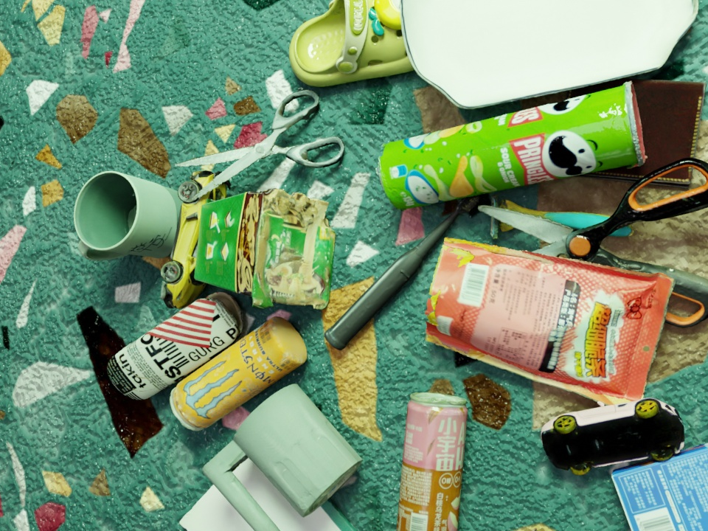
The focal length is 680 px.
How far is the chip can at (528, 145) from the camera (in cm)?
62.1
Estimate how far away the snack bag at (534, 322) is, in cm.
61.5
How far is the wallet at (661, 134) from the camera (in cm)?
62.6
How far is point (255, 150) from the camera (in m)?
0.707
